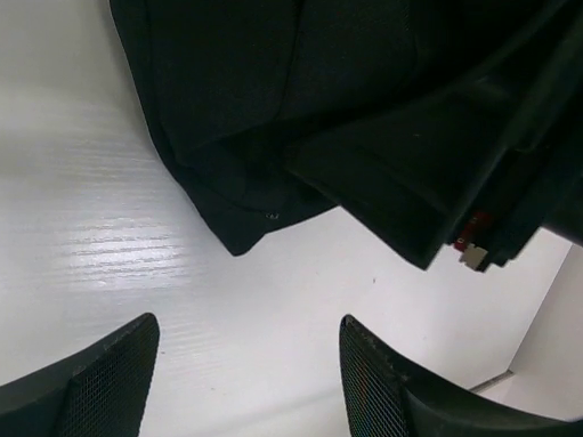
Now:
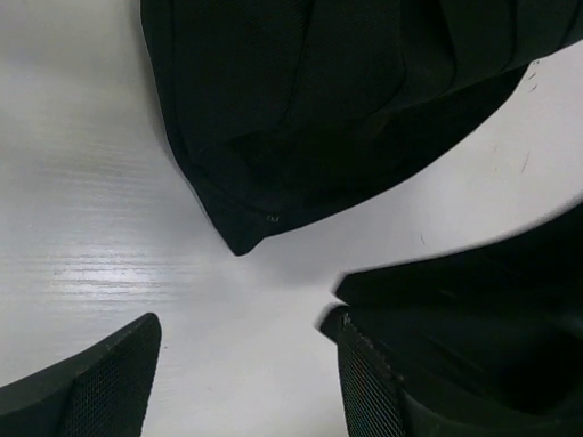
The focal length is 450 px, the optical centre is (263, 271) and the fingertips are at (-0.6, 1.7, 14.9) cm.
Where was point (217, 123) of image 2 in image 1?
[202, 123]
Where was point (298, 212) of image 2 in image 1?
[298, 208]
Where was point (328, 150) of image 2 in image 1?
[328, 139]
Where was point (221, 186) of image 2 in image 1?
[214, 188]
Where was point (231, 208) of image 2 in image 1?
[225, 209]
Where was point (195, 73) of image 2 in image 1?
[175, 70]
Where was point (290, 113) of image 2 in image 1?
[282, 107]
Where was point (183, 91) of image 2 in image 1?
[163, 91]
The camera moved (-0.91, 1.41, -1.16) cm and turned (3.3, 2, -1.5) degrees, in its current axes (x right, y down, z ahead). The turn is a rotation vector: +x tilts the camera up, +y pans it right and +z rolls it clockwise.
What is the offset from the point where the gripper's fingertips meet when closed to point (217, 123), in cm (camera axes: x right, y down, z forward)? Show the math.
Same point in image 1: (202, 123)
Lens distortion: small
Without the rotation = (202, 123) rotated by (-3.3, -2, 1.5) degrees = (191, 149)
Parallax in x = 191 - 217 = -26 px
Pixels from centre = 191 - 263 = -72 px
Depth = (focal length * move right - pixels from centre * move ahead) / parallax = (450 * (-0.91) - (-72) * (-1.16)) / (-26) = (-409.5 - 83.52) / (-26) = -493.02 / (-26) = 19.0 cm
Right of the camera = (x - centre x) * depth / focal length = (217 - 263) * 19.0 / 450 = -1.9 cm
Down from the camera = (y - centre y) * depth / focal length = (123 - 271) * 19.0 / 450 = -6.2 cm
From the fingertips = (right, down, depth) - fingertips = (-1.9, -6.2, 19.0) - (-0.6, 1.7, 14.9) = (-1.3, -7.9, 4.1) cm
Between the fingers? no
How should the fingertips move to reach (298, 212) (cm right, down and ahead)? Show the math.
Same point in image 1: (298, 208)
Lens distortion: small
Without the rotation = (298, 208) rotated by (-3.3, -2, 1.5) degrees = (283, 235)
Parallax in y = 235 - 212 = 23 px
Pixels from centre = 235 - 271 = -36 px
Depth = (focal length * move down - pixels from centre * move ahead) / parallax = (450 * 1.41 - (-36) * (-1.16)) / 23 = (634.5 - 41.76) / 23 = 592.74 / 23 = 25.8 cm
Right of the camera = (x - centre x) * depth / focal length = (298 - 263) * 25.8 / 450 = 2.0 cm
Down from the camera = (y - centre y) * depth / focal length = (212 - 271) * 25.8 / 450 = -3.4 cm
From the fingertips = (right, down, depth) - fingertips = (2.0, -3.4, 25.8) - (-0.6, 1.7, 14.9) = (2.6, -5.1, 10.9) cm
Between the fingers? no
